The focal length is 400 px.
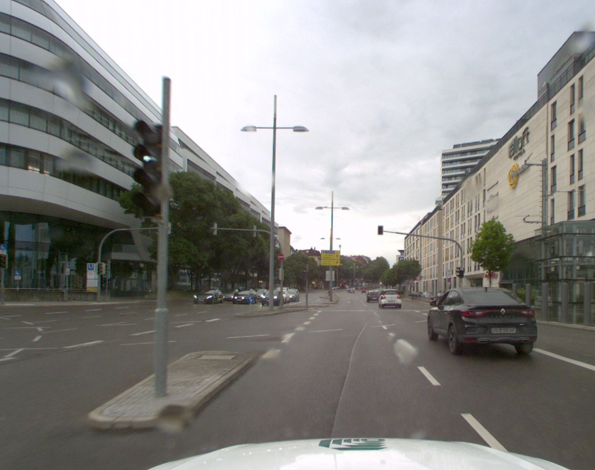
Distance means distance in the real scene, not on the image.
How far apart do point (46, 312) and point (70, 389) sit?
65.5 ft

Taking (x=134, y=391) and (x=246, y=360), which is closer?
(x=134, y=391)

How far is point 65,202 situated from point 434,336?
41.3m

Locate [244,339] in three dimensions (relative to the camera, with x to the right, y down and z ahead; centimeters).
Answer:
(-162, 328, 1270)

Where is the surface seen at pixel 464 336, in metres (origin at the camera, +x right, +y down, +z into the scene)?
(3.56, 2.12, 8.01)

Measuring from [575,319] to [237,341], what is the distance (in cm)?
1475

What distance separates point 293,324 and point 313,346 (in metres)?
6.96

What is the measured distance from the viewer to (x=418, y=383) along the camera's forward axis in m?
6.18

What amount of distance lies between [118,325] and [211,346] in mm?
8531

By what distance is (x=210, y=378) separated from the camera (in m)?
6.69

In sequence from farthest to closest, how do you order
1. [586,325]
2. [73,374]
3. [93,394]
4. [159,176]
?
[586,325] → [73,374] → [93,394] → [159,176]

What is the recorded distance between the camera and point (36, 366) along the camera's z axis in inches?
356

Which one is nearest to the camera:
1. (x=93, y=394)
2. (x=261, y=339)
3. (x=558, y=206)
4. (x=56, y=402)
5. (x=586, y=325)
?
(x=56, y=402)

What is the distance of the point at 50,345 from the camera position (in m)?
12.4

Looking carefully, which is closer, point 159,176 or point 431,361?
point 159,176

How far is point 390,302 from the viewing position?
30.9 m

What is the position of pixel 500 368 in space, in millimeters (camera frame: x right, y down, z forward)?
(3935, 2528, 7138)

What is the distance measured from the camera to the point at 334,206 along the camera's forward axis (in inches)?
2144

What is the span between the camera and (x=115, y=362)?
9358 mm

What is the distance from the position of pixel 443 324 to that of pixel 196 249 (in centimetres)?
4323

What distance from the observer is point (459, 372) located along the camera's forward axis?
6980mm

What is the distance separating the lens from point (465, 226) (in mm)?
72116

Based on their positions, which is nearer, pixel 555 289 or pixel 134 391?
pixel 134 391
